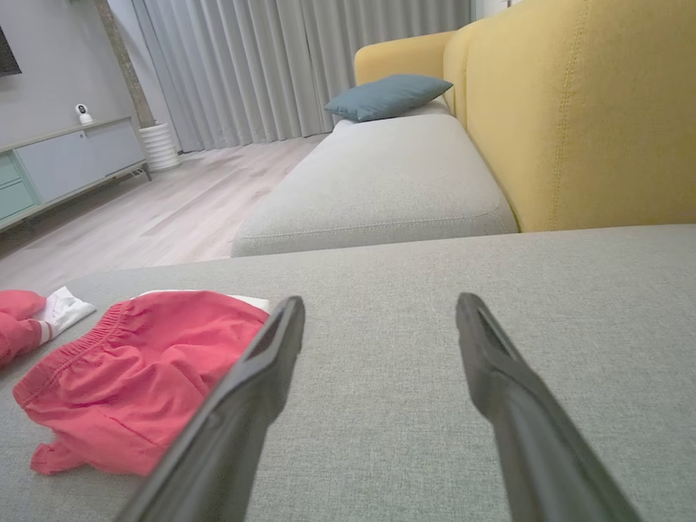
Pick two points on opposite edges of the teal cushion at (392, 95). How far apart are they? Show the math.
Real span ≈ 52.8 cm
Edge pixels: (334, 114), (443, 80)
Apparent span = √((443 - 334)² + (114 - 80)²) = 114 px
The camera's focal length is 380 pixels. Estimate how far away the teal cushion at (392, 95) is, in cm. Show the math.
Depth = focal length × real span / apparent span = 380 × 52.8 / 114 = 176.0 cm
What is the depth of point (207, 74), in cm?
356.9
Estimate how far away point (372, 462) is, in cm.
23.7
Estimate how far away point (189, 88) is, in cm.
365.6
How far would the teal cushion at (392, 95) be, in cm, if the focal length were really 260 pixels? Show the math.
Depth = focal length × real span / apparent span = 260 × 52.8 / 114 = 120.4 cm
